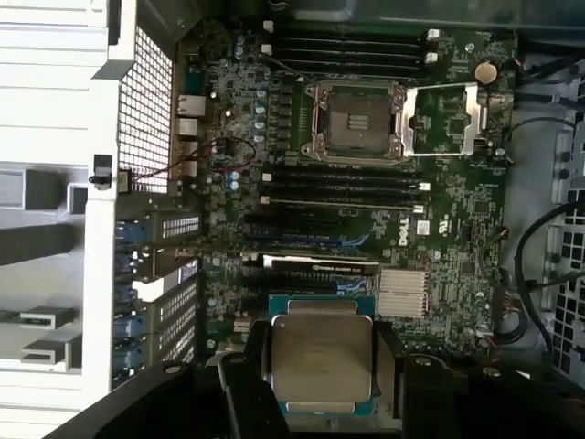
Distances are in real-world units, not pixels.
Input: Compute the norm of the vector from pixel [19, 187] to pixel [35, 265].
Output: Best guess: 82 millimetres.
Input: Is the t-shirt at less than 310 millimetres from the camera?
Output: The camera can't see the t-shirt from here.
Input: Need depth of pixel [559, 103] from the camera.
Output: It's about 347 millimetres away.
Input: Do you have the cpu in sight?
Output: yes
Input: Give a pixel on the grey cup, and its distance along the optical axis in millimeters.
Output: I can't find the grey cup in this picture.
